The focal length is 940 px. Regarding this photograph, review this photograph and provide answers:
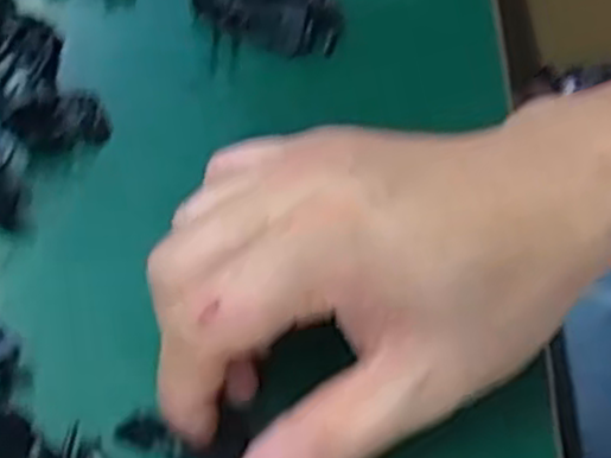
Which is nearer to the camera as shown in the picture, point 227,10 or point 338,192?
point 338,192

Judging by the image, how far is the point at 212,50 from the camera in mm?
395

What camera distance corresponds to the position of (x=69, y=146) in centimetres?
35.2

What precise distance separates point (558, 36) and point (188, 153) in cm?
78.4

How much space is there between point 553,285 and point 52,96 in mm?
199

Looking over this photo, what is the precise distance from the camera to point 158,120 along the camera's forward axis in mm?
372

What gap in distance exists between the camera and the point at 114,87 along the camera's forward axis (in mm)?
373

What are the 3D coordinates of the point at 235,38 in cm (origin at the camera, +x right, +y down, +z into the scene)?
(-3.0, -8.1, 39.7)

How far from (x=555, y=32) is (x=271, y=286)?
884mm

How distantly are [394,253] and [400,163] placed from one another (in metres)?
0.033

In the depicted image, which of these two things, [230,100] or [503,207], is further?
[230,100]

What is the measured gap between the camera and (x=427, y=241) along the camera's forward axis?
26.6 cm

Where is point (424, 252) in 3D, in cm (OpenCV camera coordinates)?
(3.2, 0.6, 26.4)

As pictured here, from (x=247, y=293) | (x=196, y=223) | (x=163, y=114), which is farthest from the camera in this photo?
(x=163, y=114)

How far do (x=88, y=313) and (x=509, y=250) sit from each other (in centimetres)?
14.6

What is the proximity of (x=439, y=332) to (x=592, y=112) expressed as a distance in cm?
9.8

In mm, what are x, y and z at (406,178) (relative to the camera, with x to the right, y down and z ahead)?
(29, -15, 275)

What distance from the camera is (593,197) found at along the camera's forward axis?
0.940 feet

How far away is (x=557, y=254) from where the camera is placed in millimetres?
275

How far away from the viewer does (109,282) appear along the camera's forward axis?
0.334 m

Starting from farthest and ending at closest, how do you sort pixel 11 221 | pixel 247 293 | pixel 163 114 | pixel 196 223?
pixel 163 114
pixel 11 221
pixel 196 223
pixel 247 293

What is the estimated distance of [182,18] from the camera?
0.405 meters

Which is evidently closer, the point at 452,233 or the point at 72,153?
the point at 452,233
